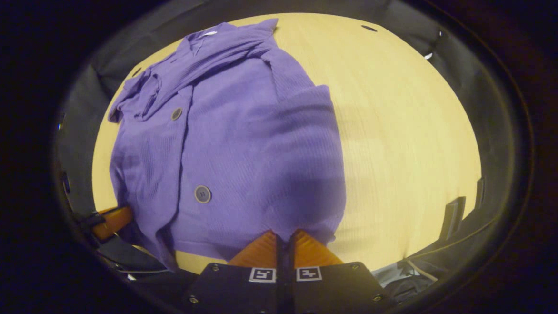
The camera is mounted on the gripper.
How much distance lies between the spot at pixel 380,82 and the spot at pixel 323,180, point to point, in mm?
192 millimetres

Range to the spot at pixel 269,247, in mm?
100 millimetres

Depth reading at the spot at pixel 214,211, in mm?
146 millimetres

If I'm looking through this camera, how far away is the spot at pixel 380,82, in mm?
164 millimetres

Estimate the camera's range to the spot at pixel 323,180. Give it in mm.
125 millimetres

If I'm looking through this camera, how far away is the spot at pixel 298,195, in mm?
127 millimetres

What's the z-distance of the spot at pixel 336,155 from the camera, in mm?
128 millimetres

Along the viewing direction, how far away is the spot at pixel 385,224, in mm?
121 millimetres

